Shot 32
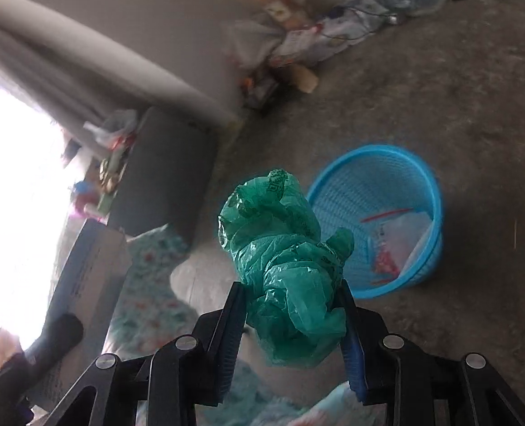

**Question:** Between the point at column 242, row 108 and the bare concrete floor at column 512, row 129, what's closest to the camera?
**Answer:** The bare concrete floor at column 512, row 129

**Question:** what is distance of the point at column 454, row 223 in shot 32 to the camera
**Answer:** Roughly 48 cm

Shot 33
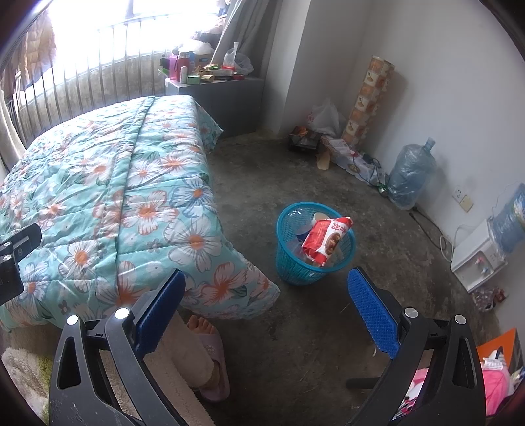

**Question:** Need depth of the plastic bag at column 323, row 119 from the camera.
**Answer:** Roughly 130 cm

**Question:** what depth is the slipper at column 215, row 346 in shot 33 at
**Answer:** Roughly 46 cm

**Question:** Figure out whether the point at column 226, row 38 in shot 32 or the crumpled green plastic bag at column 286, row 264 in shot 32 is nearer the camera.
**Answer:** The crumpled green plastic bag at column 286, row 264 in shot 32

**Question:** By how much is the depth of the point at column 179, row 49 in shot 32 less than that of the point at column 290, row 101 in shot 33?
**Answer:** 16 cm

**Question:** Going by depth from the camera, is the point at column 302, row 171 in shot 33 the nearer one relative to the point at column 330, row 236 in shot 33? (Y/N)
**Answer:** N

